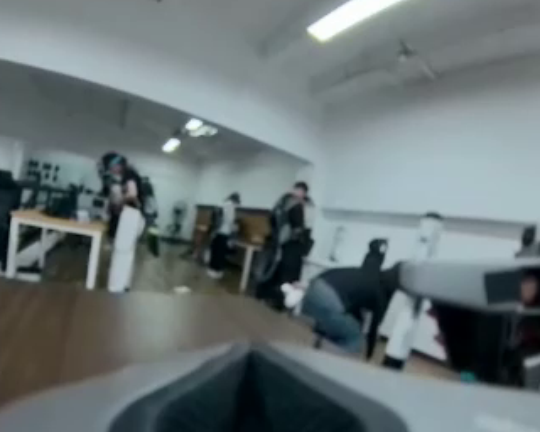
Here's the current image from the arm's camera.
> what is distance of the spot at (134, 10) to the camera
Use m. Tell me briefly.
2.12 metres or so.
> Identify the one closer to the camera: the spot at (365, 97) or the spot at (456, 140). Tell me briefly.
Pretty sure it's the spot at (456, 140).
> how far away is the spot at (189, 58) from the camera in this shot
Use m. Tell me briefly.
Maybe 2.56 metres.
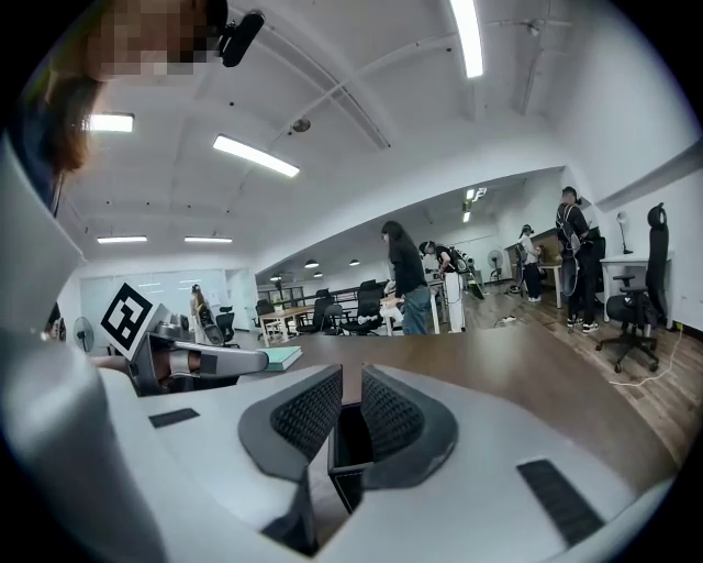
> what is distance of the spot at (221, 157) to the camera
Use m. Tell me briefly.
2.06 metres or so.
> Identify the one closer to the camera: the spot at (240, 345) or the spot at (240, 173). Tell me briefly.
Pretty sure it's the spot at (240, 173).
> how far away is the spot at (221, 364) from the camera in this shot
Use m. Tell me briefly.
Maybe 0.13 metres.
